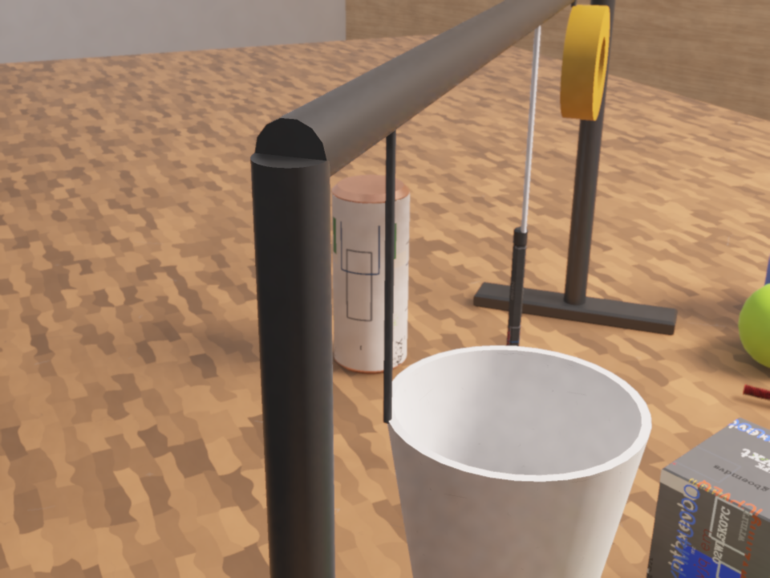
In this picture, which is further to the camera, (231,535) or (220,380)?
(220,380)

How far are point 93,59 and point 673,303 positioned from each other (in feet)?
4.364

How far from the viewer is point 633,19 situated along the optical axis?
137.63 inches

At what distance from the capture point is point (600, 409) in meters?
0.354

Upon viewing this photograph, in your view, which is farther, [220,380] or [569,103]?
[220,380]

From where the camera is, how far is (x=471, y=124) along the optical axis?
53.98 inches

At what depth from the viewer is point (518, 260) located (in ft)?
1.711

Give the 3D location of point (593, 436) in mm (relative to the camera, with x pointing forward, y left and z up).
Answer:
(357, -77, -54)

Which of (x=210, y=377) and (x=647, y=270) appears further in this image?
(x=647, y=270)

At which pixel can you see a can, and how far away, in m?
[367,272], 0.658 m

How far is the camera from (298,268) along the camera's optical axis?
0.719 ft

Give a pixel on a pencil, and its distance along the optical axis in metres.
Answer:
(516,286), 0.528 metres

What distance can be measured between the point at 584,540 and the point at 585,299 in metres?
0.494

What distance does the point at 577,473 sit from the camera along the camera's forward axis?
294 mm

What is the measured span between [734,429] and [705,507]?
0.180ft

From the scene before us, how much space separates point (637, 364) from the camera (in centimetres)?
71.3

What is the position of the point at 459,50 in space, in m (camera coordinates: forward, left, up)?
(0.316, -0.024, 0.077)

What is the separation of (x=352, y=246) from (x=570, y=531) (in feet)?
1.226

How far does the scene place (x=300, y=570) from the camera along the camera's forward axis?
0.253 meters
